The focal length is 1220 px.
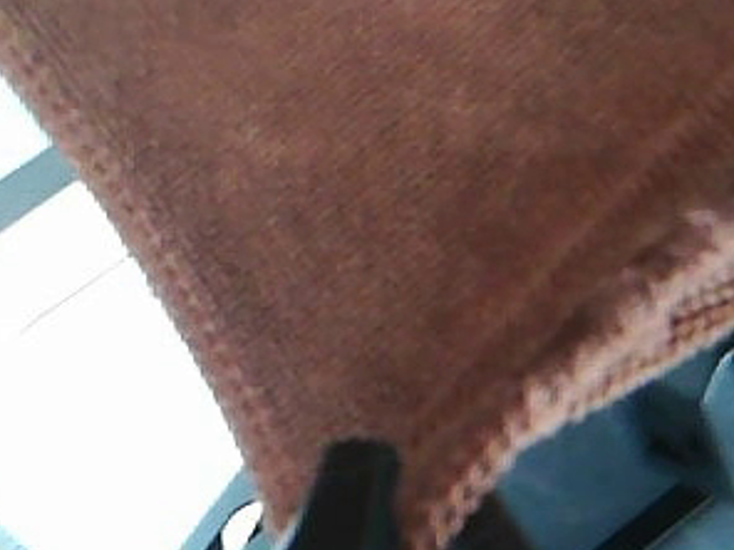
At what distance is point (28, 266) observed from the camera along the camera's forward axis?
45.4cm

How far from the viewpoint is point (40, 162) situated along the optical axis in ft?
1.550

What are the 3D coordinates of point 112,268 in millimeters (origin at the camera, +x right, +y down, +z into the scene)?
(-95, -2, 461)

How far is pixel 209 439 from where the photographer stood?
1.690 feet

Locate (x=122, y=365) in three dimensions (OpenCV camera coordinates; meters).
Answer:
(-0.095, 0.035, 0.481)

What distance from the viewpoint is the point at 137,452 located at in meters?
0.504

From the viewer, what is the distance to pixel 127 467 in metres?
0.506

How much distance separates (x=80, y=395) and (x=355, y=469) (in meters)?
0.388

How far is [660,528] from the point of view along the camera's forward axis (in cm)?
39.9

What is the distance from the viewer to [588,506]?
15.32 inches

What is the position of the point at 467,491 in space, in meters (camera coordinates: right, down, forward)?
(0.008, 0.018, 0.104)

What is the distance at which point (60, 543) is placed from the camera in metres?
0.518

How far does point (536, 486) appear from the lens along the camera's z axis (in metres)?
0.374
